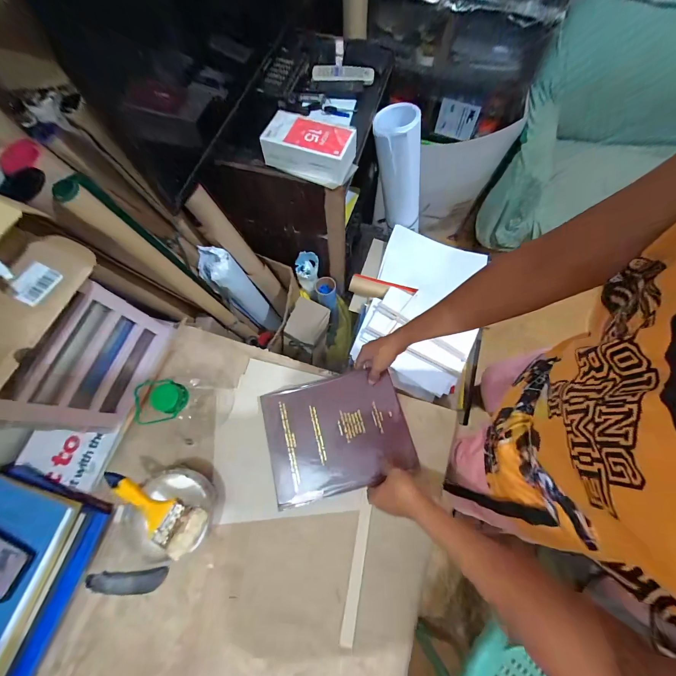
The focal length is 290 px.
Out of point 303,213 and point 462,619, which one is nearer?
point 303,213

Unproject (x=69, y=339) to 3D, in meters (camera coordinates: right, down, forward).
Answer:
(-0.457, 0.003, 0.498)

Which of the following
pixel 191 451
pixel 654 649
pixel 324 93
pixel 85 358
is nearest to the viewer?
pixel 654 649

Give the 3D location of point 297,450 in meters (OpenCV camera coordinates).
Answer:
(-0.082, 0.225, 0.585)

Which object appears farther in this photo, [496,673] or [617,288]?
[496,673]

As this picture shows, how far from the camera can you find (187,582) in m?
0.539

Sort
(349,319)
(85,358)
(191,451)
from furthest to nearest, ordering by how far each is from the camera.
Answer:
(349,319), (191,451), (85,358)

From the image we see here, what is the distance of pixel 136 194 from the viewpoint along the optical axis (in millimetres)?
588

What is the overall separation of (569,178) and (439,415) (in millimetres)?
1356

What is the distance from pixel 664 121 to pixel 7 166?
6.703ft

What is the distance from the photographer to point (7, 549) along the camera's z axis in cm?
51.3

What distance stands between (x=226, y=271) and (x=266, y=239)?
16.7 centimetres

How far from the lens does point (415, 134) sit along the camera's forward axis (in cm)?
77.1

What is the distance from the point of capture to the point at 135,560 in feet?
1.687

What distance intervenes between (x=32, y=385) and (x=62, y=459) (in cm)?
25.8

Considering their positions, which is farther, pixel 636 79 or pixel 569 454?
pixel 636 79

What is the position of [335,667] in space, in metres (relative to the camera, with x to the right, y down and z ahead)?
(-0.004, 0.554, 0.492)

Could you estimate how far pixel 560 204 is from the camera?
133.0cm

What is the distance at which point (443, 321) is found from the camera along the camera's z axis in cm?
47.2

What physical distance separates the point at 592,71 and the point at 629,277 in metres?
1.421

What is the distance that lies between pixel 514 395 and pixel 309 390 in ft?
1.295

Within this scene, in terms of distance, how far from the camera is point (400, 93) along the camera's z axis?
3.667 ft

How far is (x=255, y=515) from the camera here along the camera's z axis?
57.4 cm
